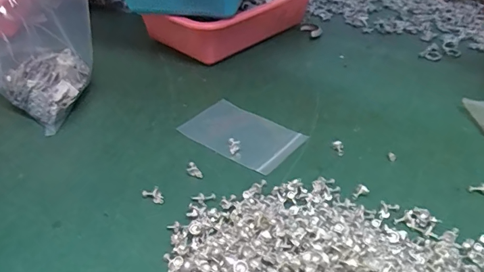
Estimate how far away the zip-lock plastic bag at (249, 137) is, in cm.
46.3
